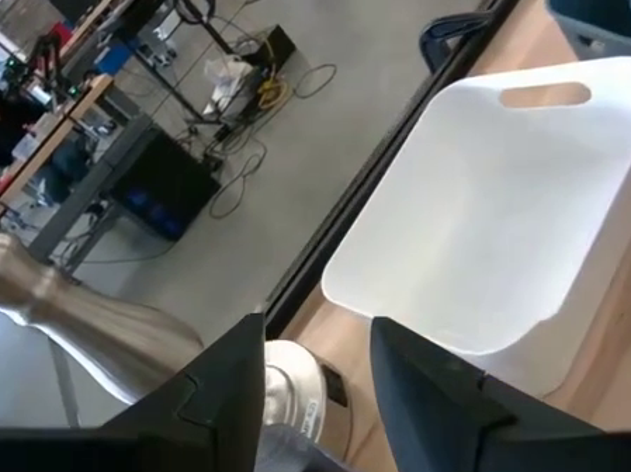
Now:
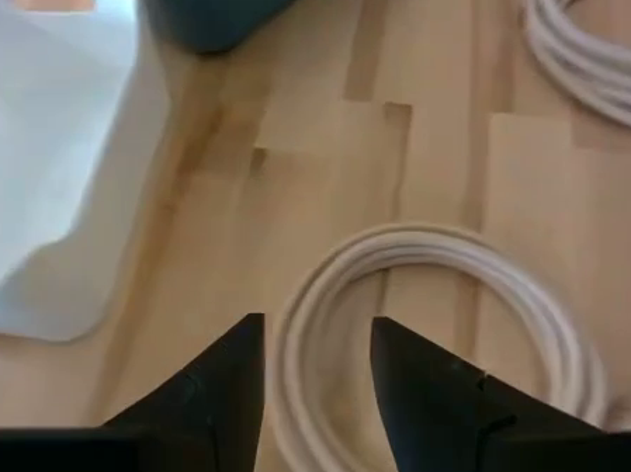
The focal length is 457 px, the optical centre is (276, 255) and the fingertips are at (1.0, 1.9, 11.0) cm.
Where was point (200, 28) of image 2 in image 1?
out of view
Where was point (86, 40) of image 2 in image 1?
[570, 128]
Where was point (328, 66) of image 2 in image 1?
out of view
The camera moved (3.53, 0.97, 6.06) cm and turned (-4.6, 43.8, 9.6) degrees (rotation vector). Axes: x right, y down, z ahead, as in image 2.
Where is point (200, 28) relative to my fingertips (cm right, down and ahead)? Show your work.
In image 1: out of view, so can't triangulate
Depth by eye ≈ 28.8 cm
Right of the camera = (x − centre x) × depth / focal length = (200 − 276) × 28.8 / 457 = -4.8 cm
Down from the camera = (y − centre y) × depth / focal length = (28 − 255) × 28.8 / 457 = -14.3 cm
From the fingertips = (right, down, depth) − fingertips = (-4.8, -14.3, 28.8) − (1.0, 1.9, 11.0) = (-5.8, -16.2, 17.8) cm
Between the fingers? no
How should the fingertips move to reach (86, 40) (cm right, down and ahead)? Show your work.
In image 1: (570, 128)
Lens distortion: small
Without the rotation = (570, 128) rotated by (4.6, -43.8, -9.6) degrees = (165, 92)
Shift in x = 165 − 86 = 79 px
Pixels from centre = 165 − 276 = -111 px
Depth = (focal length × move right − pixels from centre × move ahead) / shift = (457 × 3.53 − (-111) × 6.06) / 79 = (1613.21 − (-672.66)) / 79 = 2285.87 / 79 = 28.9 cm
Right of the camera ≈ -12.2 cm
Down from the camera ≈ -13.8 cm
From the fingertips = (right, down, depth) − fingertips = (-12.2, -13.8, 28.9) − (1.0, 1.9, 11.0) = (-13.2, -15.7, 17.9) cm
Between the fingers? no
